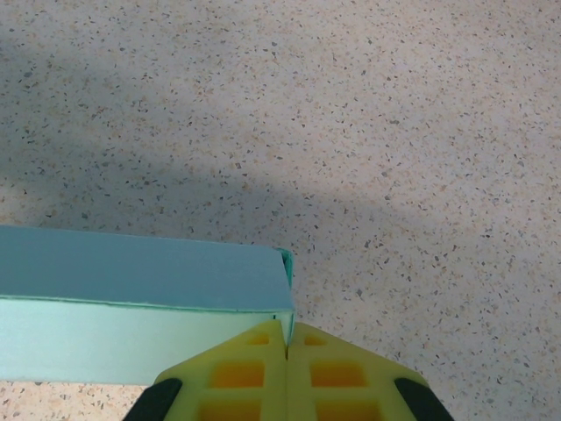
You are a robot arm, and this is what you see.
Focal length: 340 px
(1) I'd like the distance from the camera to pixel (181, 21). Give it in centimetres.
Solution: 25.7
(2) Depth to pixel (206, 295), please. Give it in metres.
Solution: 0.092
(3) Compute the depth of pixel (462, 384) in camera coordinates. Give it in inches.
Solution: 8.0
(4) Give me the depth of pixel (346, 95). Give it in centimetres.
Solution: 25.5
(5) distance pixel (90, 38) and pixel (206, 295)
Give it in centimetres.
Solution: 24.0
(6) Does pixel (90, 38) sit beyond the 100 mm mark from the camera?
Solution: yep
